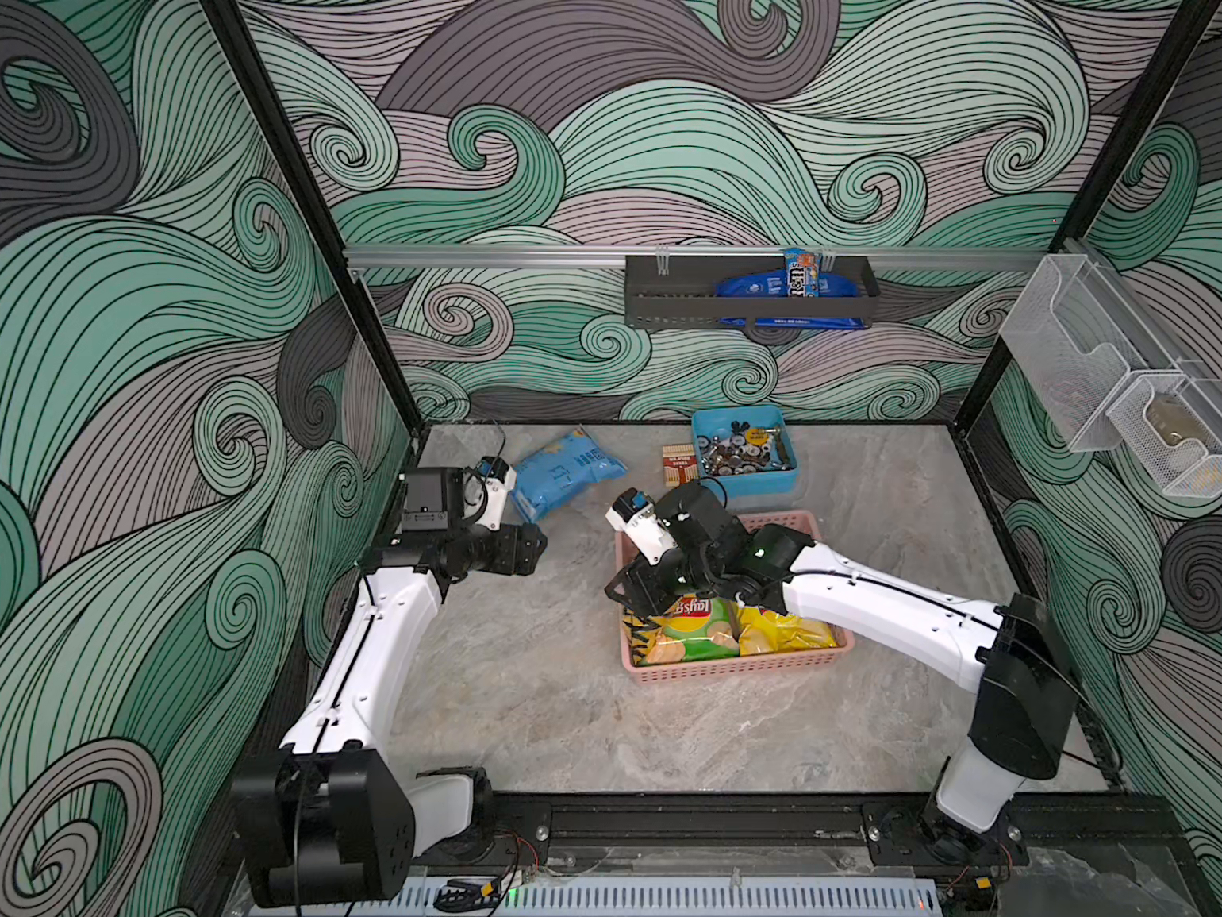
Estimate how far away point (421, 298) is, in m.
1.05
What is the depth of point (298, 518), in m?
0.89
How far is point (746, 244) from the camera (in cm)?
97.4
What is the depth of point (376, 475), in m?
1.13
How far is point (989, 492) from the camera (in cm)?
118.6
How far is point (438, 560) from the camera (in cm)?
56.8
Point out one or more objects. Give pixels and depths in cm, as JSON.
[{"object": "blue snack package on shelf", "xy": [801, 277], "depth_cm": 91.5}, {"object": "assorted small parts in tray", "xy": [746, 451], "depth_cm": 117.4}, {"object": "black metal frame post", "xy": [350, 294], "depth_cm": 100.3}, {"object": "black right frame post", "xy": [985, 370], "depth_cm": 116.1}]
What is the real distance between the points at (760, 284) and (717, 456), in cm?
34.9
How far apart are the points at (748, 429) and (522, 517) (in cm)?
50.5
